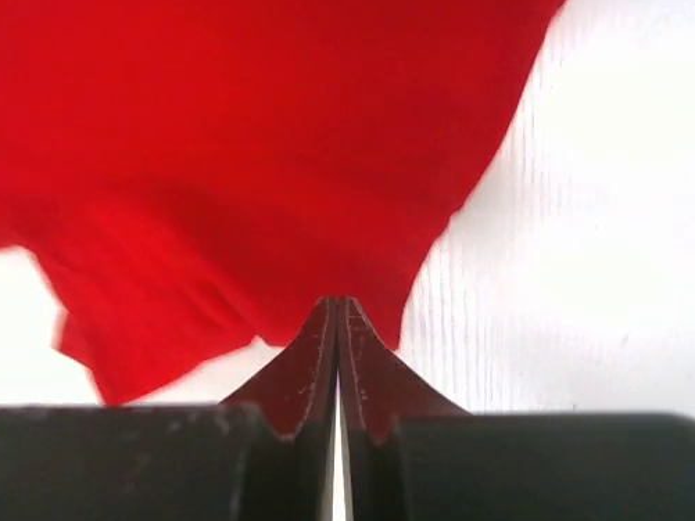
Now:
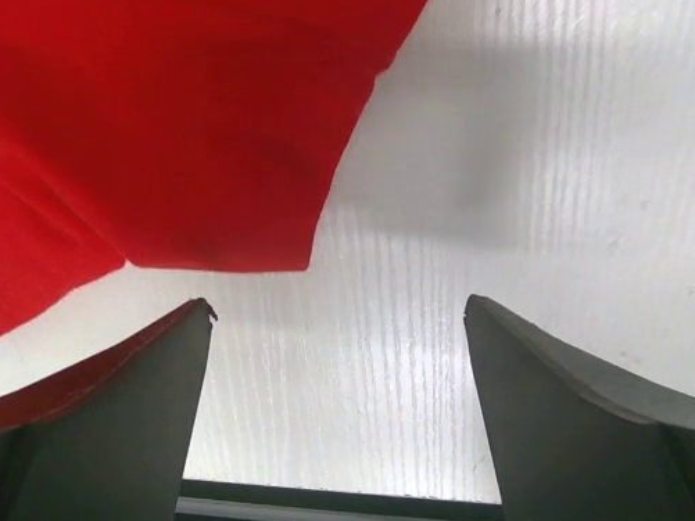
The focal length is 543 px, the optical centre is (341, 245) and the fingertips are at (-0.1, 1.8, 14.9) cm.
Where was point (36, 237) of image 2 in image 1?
[193, 323]
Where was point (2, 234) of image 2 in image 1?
[166, 321]
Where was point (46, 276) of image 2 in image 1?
[194, 351]
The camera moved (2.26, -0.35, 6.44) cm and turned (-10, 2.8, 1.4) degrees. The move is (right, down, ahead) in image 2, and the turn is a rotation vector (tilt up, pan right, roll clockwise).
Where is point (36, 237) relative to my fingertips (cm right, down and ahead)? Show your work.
Same point in image 1: (193, 323)
Lens distortion: small
With the camera's turn undone = (193, 323) rotated by (10, -2.8, -1.4) degrees = (167, 232)
Parallax in x = 167 - 36 = 131 px
Pixels from centre = 167 - 341 = -174 px
Depth = (focal length * move right - pixels from centre * move ahead) / parallax = (543 * 2.26 - (-174) * 6.44) / 131 = (1227.18 - (-1120.56)) / 131 = 2347.74 / 131 = 17.9 cm
Right of the camera = (x - centre x) * depth / focal length = (36 - 341) * 17.9 / 543 = -10.1 cm
Down from the camera = (y - centre y) * depth / focal length = (237 - 245) * 17.9 / 543 = -0.3 cm
From the fingertips = (right, down, depth) - fingertips = (-10.1, -0.3, 17.9) - (-0.1, 1.8, 14.9) = (-10.0, -2.1, 3.0) cm
Between the fingers? no
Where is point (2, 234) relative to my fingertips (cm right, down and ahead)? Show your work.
Same point in image 1: (166, 321)
Lens distortion: small
With the camera's turn undone = (166, 321) rotated by (10, -2.8, -1.4) degrees = (139, 231)
Parallax in x = 139 - 2 = 137 px
Pixels from centre = 139 - 341 = -202 px
Depth = (focal length * move right - pixels from centre * move ahead) / parallax = (543 * 2.26 - (-202) * 6.44) / 137 = (1227.18 - (-1300.88)) / 137 = 2528.06 / 137 = 18.5 cm
Right of the camera ~ -11.7 cm
Down from the camera ~ -0.4 cm
From the fingertips = (right, down, depth) - fingertips = (-11.7, -0.4, 18.5) - (-0.1, 1.8, 14.9) = (-11.6, -2.2, 3.6) cm
Between the fingers? no
